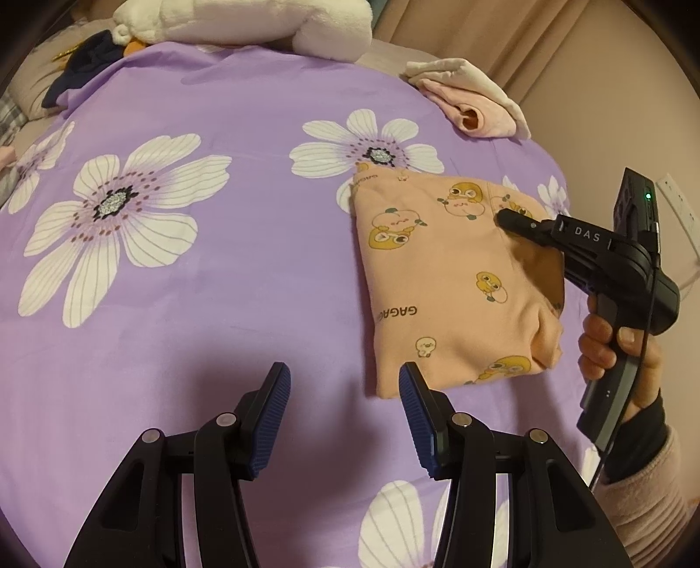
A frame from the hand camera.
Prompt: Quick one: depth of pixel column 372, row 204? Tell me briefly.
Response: Close to 9.1 in.

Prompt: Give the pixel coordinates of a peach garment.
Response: column 437, row 279

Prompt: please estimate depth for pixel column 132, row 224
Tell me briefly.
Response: About 7.0 in from the camera.

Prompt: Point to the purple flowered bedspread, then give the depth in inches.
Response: column 228, row 306, 7.0 in

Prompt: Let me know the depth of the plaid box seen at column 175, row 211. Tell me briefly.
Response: There isn't a plaid box in this view.

